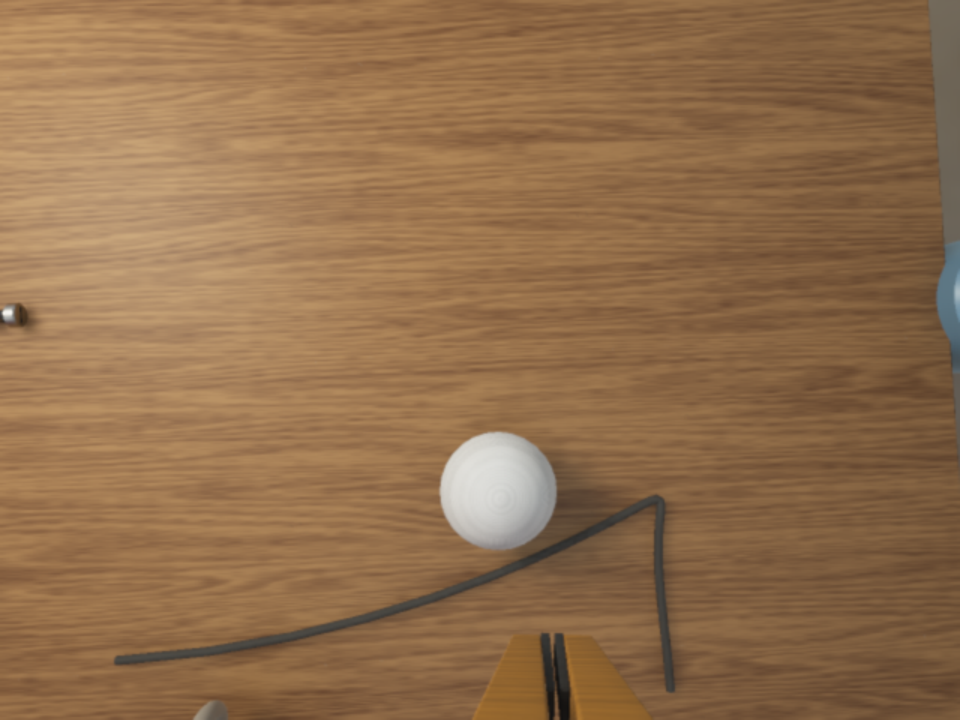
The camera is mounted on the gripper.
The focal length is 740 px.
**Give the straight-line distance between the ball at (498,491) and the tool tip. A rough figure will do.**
Approximately 0.26 metres

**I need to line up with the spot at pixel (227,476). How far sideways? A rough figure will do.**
0.18 metres to the left

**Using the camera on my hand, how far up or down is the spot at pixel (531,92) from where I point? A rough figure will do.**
0.12 metres up

